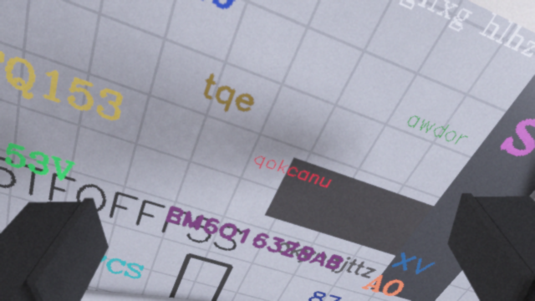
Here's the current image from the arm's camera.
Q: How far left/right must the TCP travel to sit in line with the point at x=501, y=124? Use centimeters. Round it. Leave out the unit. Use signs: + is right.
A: 6
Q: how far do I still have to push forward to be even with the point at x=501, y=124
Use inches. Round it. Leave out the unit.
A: 1
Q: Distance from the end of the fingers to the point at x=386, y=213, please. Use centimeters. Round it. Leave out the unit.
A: 5
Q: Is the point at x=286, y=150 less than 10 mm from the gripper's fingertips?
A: Nope.
